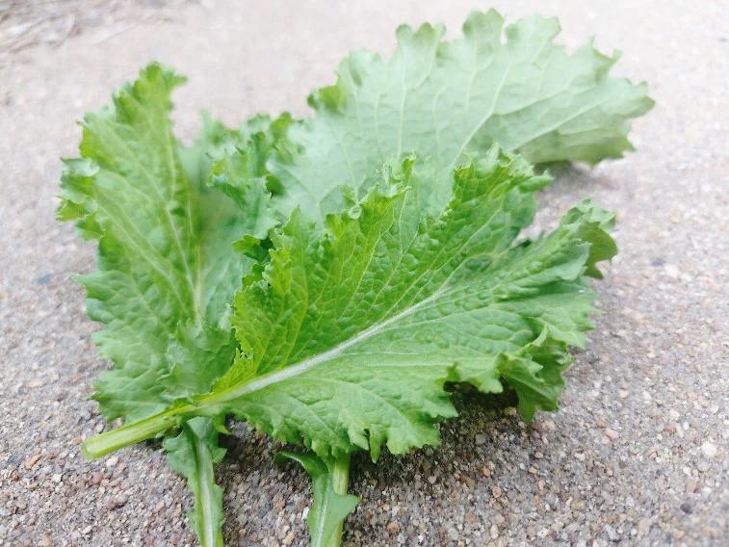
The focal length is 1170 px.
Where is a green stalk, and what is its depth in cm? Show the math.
Position in the image: (133, 432)
Endpoints: (81, 454), (195, 407)
Apparent size = √((195 - 81)² + (454 - 407)²) = 123 px
Real size ≈ 4.4 cm
Depth = focal length × real size / apparent size = 1170 × 4.4 / 123 = 41.9 cm
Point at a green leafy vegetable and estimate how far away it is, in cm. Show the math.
Position in the image: (405, 313)
Endpoints: (90, 448), (610, 224)
Apparent size = √((610 - 90)² + (448 - 224)²) = 566 px
Real size ≈ 19.7 cm
Depth = focal length × real size / apparent size = 1170 × 19.7 / 566 = 40.7 cm
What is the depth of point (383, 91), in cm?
48.3
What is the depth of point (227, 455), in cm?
42.8
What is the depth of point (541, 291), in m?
0.416
